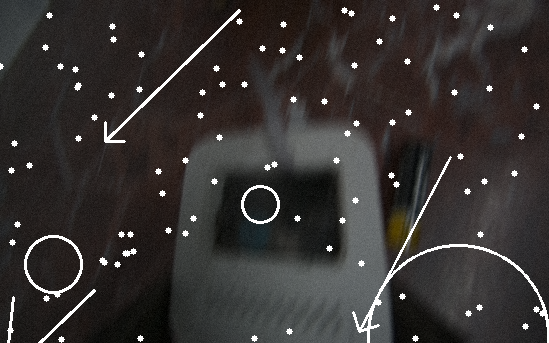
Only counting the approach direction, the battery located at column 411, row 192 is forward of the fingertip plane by 1.4 centimeters.
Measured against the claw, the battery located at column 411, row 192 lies right.
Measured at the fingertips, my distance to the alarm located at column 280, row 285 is 2.8 centimeters.
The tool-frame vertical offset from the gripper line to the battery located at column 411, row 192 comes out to 3.8 centimeters up.
